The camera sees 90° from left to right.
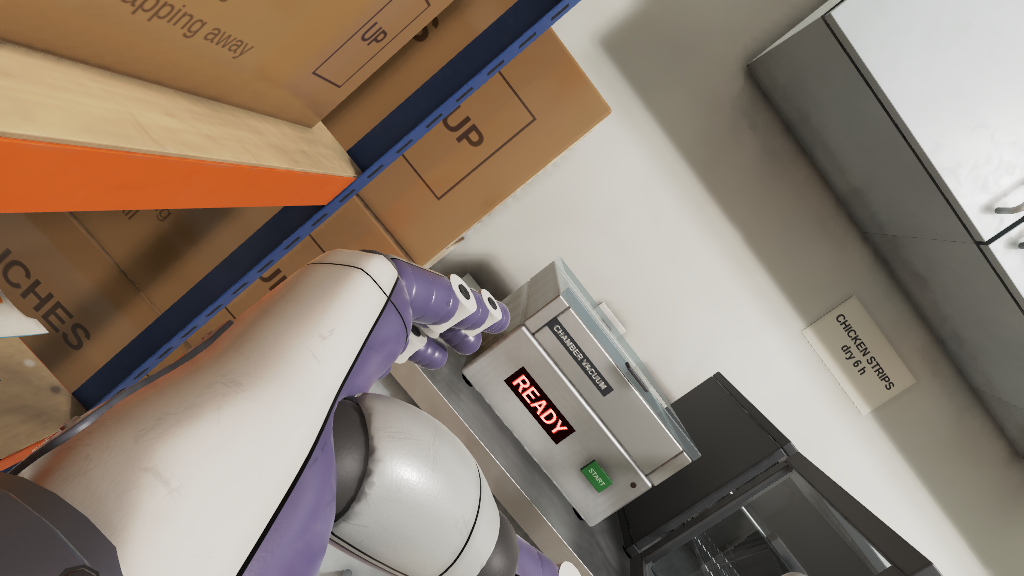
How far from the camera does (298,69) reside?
0.360m

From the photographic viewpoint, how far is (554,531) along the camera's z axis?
605 millimetres

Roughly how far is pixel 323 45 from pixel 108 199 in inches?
7.09

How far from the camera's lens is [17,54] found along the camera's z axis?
0.659ft

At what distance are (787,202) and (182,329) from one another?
107.5 centimetres

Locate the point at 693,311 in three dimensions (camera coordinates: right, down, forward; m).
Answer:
(0.392, 0.051, 1.114)

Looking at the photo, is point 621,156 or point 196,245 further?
point 621,156

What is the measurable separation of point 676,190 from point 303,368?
1.075m

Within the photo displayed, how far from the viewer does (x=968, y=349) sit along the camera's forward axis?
1016 mm

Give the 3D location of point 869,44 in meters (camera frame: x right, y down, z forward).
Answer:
(0.509, -0.347, 0.735)

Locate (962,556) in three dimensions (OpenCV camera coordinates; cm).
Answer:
(102.4, 61.0, 117.3)

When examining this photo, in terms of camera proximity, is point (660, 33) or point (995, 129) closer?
point (995, 129)

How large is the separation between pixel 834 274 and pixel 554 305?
76.7cm

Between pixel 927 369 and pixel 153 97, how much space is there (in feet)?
4.566

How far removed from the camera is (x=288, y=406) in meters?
0.083

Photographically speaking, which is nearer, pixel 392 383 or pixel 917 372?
pixel 392 383

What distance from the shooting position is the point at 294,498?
0.075 m

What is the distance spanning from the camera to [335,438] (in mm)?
90

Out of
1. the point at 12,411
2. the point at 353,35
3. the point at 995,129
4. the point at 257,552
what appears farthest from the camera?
the point at 995,129

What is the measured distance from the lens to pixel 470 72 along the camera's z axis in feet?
1.651

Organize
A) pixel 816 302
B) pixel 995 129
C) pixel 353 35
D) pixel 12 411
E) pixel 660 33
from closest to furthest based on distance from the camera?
pixel 353 35
pixel 12 411
pixel 995 129
pixel 660 33
pixel 816 302

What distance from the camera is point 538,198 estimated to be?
1093 millimetres

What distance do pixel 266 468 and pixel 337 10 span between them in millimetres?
337
